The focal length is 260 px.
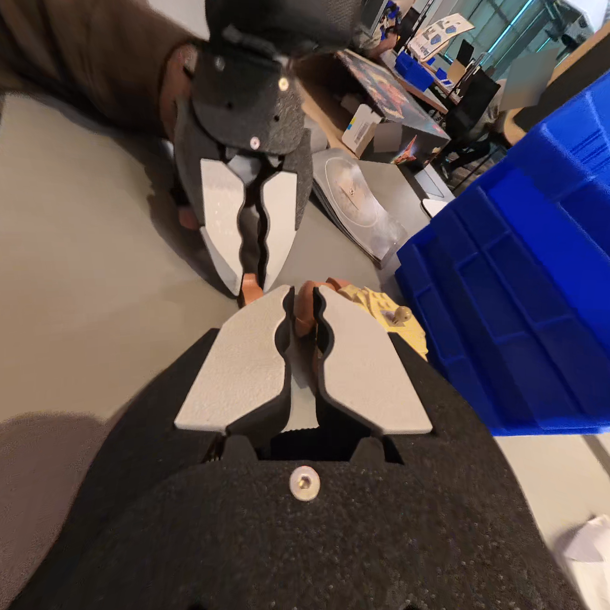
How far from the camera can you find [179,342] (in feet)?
0.555

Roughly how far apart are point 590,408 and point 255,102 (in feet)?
0.922

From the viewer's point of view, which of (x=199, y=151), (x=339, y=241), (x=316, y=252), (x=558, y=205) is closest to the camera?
(x=199, y=151)

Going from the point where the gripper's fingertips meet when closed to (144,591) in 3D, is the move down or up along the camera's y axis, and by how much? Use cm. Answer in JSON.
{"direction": "down", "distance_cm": 5.0}

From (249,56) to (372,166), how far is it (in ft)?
1.267

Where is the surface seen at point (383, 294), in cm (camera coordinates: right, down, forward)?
(5.6, -0.8, 18.1)

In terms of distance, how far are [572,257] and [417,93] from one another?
2578 mm

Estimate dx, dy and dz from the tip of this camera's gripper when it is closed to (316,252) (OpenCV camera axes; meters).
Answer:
(0.014, -0.049, 0.137)

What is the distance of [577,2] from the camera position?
4072 mm

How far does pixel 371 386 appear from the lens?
0.244 ft

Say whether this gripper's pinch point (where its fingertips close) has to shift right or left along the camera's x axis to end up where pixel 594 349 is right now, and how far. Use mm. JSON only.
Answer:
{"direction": "right", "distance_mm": 180}

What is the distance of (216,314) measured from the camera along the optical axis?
7.52 inches

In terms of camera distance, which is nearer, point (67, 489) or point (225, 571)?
point (225, 571)

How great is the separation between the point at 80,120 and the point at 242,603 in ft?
1.089

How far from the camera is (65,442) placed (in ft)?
0.401

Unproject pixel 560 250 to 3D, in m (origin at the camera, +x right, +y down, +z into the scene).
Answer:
(0.180, -0.039, 0.181)

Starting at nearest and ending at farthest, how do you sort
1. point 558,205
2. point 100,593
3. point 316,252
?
point 100,593 < point 558,205 < point 316,252

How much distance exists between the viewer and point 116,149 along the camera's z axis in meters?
0.225

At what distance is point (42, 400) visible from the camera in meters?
0.125

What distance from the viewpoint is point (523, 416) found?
0.194 meters

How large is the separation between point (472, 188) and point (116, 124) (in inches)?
13.10

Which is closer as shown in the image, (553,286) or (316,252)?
(553,286)

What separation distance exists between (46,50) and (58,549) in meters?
0.306

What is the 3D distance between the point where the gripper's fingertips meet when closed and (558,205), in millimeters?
190

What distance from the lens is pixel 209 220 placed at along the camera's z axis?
169mm

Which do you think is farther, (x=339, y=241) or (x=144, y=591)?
(x=339, y=241)

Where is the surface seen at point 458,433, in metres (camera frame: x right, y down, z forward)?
(0.038, 0.032, 0.063)
